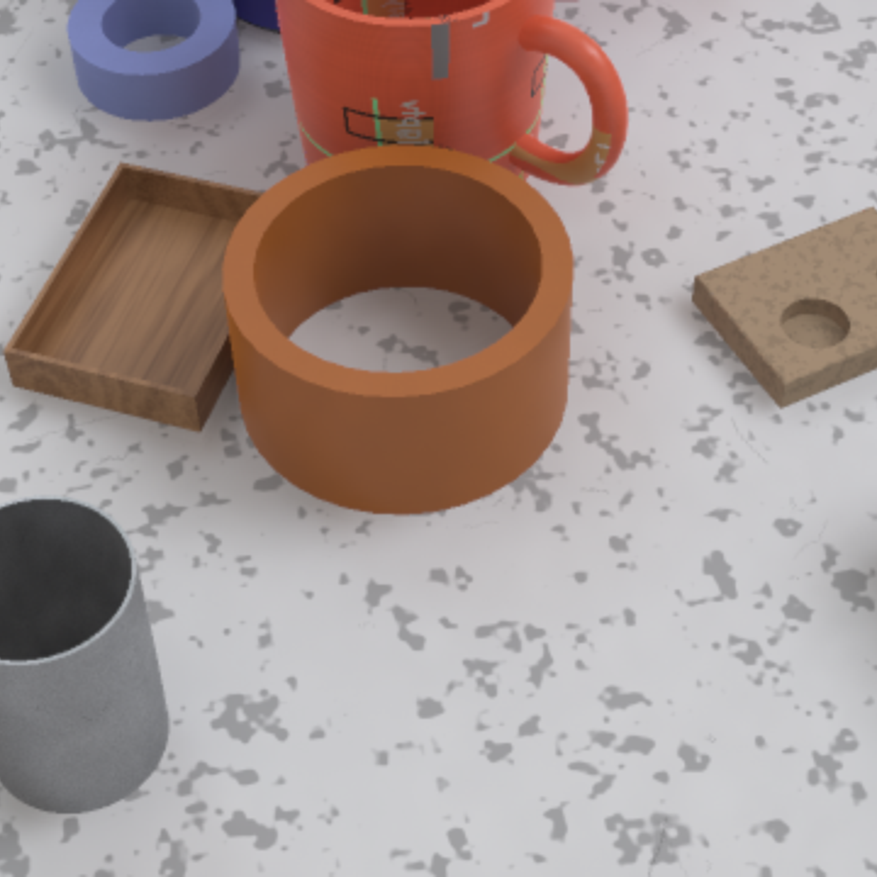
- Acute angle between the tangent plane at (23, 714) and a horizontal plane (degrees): 90
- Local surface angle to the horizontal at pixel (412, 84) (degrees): 87
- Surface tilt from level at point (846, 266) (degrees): 0
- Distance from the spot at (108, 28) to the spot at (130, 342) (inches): 5.1
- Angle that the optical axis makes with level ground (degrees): 50
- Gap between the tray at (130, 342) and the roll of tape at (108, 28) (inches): 1.4
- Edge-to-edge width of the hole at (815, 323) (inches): 0.7
